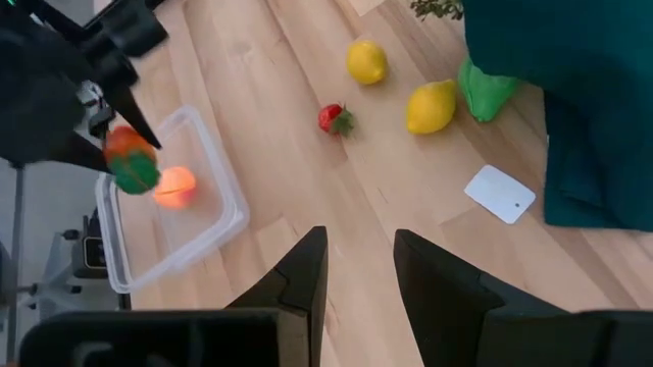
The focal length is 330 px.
Prompt: Please work out how wide the lemon near [432, 103] is.
[a] 9.3 cm
[b] 4.4 cm
Response: [b]

Prompt: Need depth of the lemon near [432, 103] from the camera.
[a] 4.9 cm
[b] 9.0 cm
[c] 16.4 cm
[d] 29.8 cm
Response: [d]

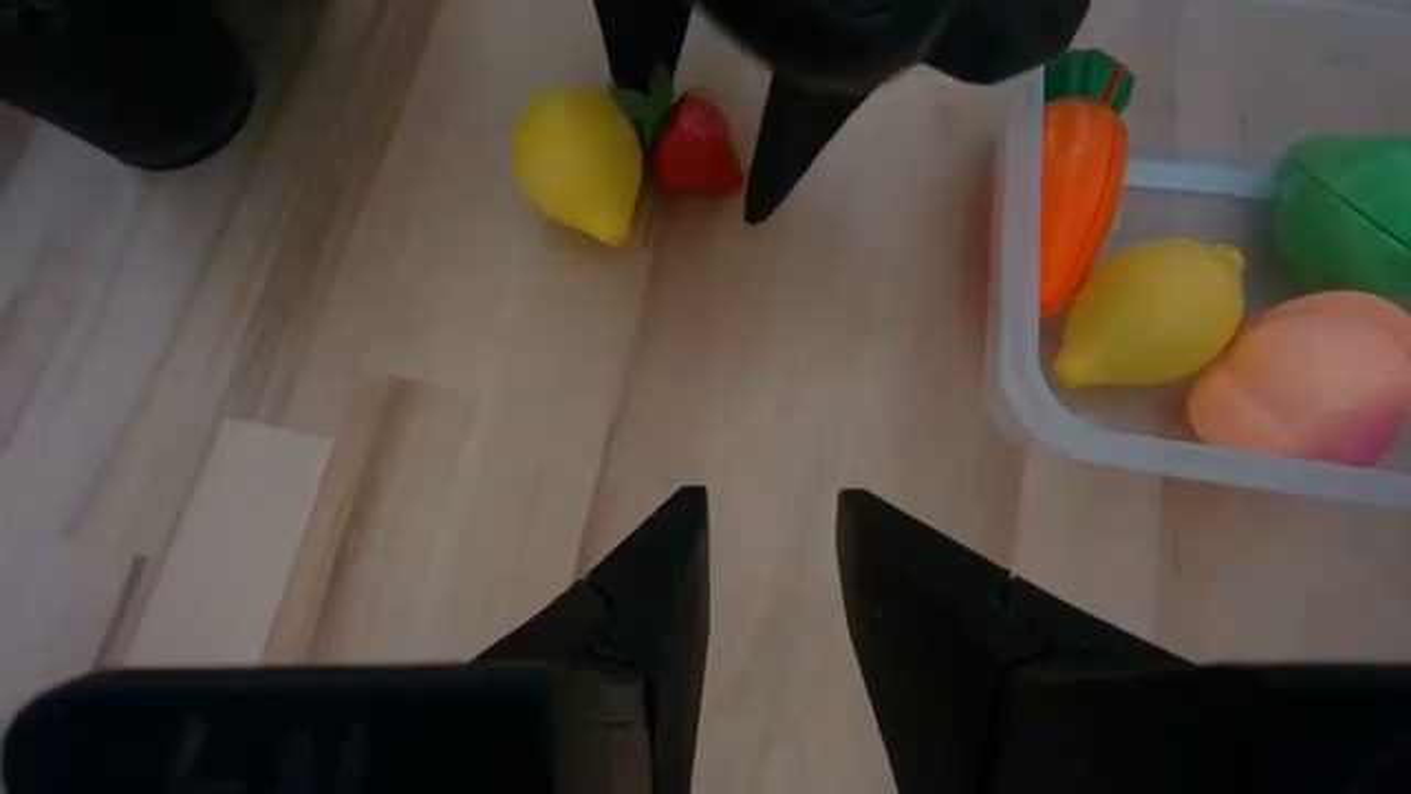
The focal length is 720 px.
Prompt: Please work out how wide the red strawberry near [693, 157] is.
[a] 2.6 cm
[b] 4.3 cm
[c] 1.5 cm
Response: [a]

Prompt: Need depth of the carrot near [1090, 80] from the camera.
[a] 23.7 cm
[b] 12.1 cm
Response: [a]

